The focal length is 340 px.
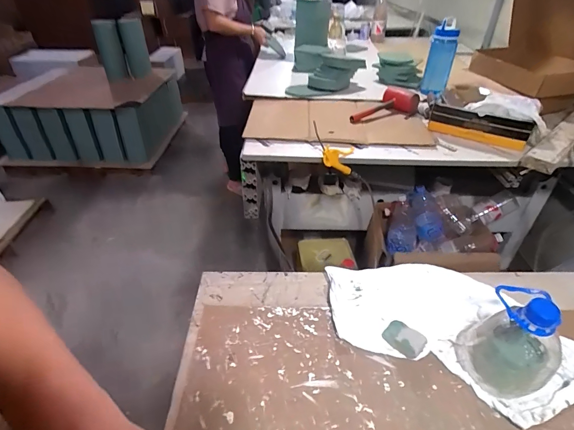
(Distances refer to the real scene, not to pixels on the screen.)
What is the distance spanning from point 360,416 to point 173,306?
1.669 m

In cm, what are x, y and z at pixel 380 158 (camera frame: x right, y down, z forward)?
(29.6, -17.7, 107.2)

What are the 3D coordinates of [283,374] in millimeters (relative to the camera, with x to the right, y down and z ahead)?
(-5, 217, 461)

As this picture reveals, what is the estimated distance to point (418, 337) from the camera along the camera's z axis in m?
0.477

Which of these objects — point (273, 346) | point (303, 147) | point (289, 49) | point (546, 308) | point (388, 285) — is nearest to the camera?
point (546, 308)

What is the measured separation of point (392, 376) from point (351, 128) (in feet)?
3.052

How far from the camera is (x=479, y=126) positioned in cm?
111.4

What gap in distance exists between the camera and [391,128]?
1213mm

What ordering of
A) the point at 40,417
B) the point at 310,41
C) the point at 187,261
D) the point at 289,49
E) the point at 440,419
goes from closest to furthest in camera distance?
1. the point at 40,417
2. the point at 440,419
3. the point at 310,41
4. the point at 187,261
5. the point at 289,49

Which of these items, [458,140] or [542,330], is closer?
[542,330]

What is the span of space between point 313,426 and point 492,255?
1152 mm

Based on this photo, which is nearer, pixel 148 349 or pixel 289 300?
pixel 289 300

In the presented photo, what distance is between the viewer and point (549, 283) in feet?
1.943

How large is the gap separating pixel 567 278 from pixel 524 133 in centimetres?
63.1

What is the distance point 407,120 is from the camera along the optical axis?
1.252 metres

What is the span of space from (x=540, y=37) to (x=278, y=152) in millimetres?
1173

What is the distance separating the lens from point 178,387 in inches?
17.63

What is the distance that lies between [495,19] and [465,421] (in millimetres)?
2214

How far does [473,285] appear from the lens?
573mm

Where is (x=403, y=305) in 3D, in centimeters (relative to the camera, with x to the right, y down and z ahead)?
(18.4, 14.4, 53.5)

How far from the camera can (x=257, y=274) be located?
2.020ft

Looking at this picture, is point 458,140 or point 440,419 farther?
point 458,140

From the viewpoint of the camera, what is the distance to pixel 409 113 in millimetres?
1319
